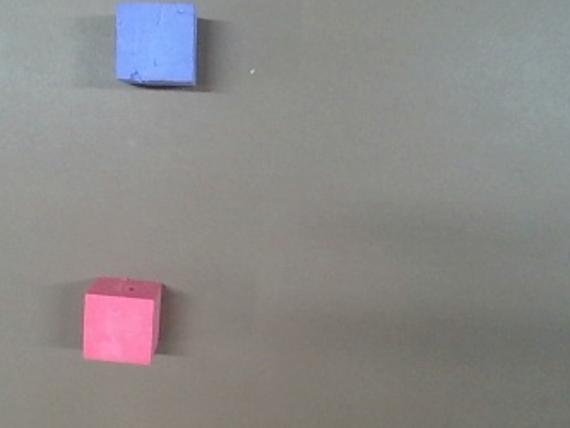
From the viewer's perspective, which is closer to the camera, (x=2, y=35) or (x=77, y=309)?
(x=2, y=35)

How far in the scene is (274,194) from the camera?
60.6cm

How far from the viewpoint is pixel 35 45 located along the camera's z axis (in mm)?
570

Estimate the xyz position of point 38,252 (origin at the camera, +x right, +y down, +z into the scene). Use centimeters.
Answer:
(-22.9, 3.5, 59.3)

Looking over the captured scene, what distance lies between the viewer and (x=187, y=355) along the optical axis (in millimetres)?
618

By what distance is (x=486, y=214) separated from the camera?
2.047 ft

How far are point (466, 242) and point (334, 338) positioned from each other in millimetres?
148

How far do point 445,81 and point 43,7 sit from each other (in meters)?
0.354

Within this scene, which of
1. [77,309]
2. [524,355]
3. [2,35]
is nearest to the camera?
[2,35]

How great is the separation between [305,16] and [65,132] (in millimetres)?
232

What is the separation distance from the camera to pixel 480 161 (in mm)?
617

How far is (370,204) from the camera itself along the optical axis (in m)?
0.614

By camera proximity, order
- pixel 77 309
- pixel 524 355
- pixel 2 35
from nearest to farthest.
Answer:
pixel 2 35 → pixel 77 309 → pixel 524 355

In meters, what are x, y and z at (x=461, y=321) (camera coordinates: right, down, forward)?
(0.162, 0.100, 0.635)

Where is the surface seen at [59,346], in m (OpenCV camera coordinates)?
(-0.216, 0.127, 0.606)

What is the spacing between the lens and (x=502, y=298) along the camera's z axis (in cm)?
63.6

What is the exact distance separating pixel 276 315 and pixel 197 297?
0.248 ft

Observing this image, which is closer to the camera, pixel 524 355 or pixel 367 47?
pixel 367 47

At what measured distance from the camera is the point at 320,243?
2.017 ft

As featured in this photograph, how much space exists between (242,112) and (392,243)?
0.593 ft

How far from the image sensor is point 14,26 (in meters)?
0.566

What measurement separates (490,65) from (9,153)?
1.409ft

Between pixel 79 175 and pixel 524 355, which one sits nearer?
pixel 79 175
